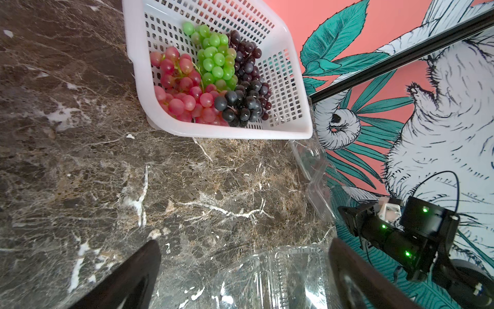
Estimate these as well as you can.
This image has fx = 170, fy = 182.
forward fingertip travel left to the white basket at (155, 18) (cm) ... 27.7
left or right from the jaws to the white basket ... left
the container at (282, 278) horizontal side vs hand ... right
up/down move to align with the container at (282, 278) (tool frame) (cm; positive means up) ... -30.1
remaining TCP advance to the container at (282, 278) (cm) ... 14.8
